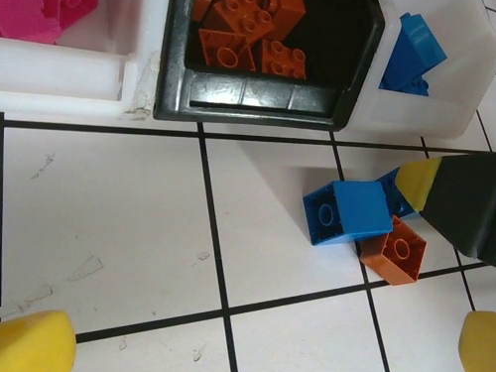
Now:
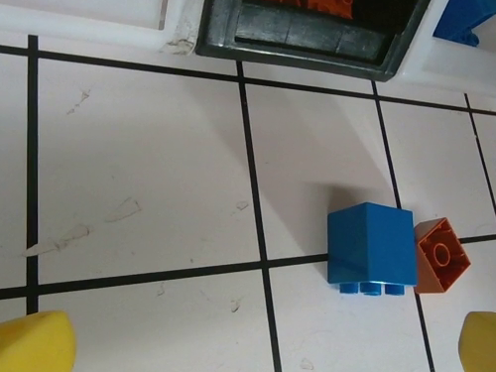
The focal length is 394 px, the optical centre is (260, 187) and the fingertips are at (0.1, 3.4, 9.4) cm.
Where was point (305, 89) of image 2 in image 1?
[265, 140]
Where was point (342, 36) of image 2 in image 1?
[293, 94]
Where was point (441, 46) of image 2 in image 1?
[388, 97]
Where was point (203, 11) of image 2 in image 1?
[158, 82]
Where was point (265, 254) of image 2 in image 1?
[226, 302]
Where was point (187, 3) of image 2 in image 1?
[142, 76]
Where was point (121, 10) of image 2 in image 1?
[80, 86]
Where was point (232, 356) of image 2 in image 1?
out of view
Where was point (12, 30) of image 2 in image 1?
out of view
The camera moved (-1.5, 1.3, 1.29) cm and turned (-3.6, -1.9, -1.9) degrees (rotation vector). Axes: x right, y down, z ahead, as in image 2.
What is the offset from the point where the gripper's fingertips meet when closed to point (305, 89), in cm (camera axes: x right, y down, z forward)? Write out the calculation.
In image 1: (265, 140)
Lens distortion: small
Corrected for the turn = (265, 140) rotated by (3.6, 1.9, 1.9) degrees = (280, 115)
Parallax in y = 115 − 89 = 26 px
Pixels from centre = 115 − 187 = -72 px
Depth = (focal length × move down − pixels from centre × move ahead) ÷ parallax = (394 × 1.3 − (-72) × 1.29) ÷ 26 = (512.2 − (-92.88)) ÷ 26 = 605.08 ÷ 26 = 23.3 cm
Right of the camera = (x − centre x) × depth ÷ focal length = (305 − 260) × 23.3 ÷ 394 = 2.7 cm
Down from the camera = (y − centre y) × depth ÷ focal length = (89 − 187) × 23.3 ÷ 394 = -5.8 cm
From the fingertips = (right, down, depth) − fingertips = (2.7, -5.8, 23.3) − (0.1, 3.4, 9.4) = (2.6, -9.2, 13.9) cm
Between the fingers? no
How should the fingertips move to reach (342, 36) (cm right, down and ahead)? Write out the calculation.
In image 1: (293, 94)
Lens distortion: small
Corrected for the turn = (293, 94) rotated by (3.6, 1.9, 1.9) degrees = (310, 68)
Parallax in x = 310 − 342 = -32 px
Pixels from centre = 310 − 260 = 50 px
Depth = (focal length × move right − pixels from centre × move ahead) ÷ parallax = (394 × (-1.5) − 50 × 1.29) ÷ (-32) = (-591 − 64.5) ÷ (-32) = -655.5 ÷ (-32) = 20.5 cm
Right of the camera = (x − centre x) × depth ÷ focal length = (342 − 260) × 20.5 ÷ 394 = 4.3 cm
Down from the camera = (y − centre y) × depth ÷ focal length = (36 − 187) × 20.5 ÷ 394 = -7.9 cm
From the fingertips = (right, down, depth) − fingertips = (4.3, -7.9, 20.5) − (0.1, 3.4, 9.4) = (4.2, -11.3, 11.1) cm
Between the fingers? no
